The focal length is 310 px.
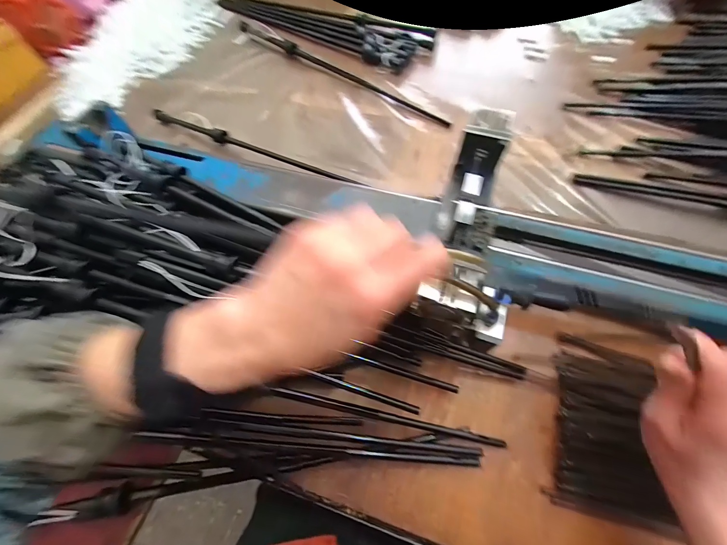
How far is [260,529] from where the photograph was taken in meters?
0.420

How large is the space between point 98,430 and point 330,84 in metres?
0.686

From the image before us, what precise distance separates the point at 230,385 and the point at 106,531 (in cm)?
30.2

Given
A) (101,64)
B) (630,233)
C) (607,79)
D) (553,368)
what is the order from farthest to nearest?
(101,64)
(607,79)
(630,233)
(553,368)

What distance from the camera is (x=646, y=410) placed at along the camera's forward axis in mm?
262

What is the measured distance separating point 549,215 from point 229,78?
0.698 m

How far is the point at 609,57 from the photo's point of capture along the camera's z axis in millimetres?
636

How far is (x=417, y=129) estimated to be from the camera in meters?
0.571

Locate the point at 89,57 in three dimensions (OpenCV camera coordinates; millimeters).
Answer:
(-625, -491, 697)

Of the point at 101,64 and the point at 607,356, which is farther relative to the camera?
the point at 101,64

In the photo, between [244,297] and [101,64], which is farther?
[101,64]

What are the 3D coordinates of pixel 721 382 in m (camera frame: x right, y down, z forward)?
(0.261, 0.080, 0.222)

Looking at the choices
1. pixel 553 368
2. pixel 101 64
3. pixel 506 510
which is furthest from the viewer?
pixel 101 64

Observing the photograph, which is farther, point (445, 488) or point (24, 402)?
point (445, 488)

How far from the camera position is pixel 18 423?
5.95 inches

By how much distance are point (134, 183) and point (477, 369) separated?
0.526 meters

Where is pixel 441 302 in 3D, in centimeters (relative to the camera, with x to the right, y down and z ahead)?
(6.9, 2.7, 27.0)

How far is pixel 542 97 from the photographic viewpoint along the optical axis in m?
0.616

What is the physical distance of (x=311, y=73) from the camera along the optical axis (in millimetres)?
665

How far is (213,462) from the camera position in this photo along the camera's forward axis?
0.348 metres

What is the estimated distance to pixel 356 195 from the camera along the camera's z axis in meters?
0.414

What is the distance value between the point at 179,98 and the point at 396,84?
1.494 ft

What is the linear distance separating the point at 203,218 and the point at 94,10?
77.2 centimetres
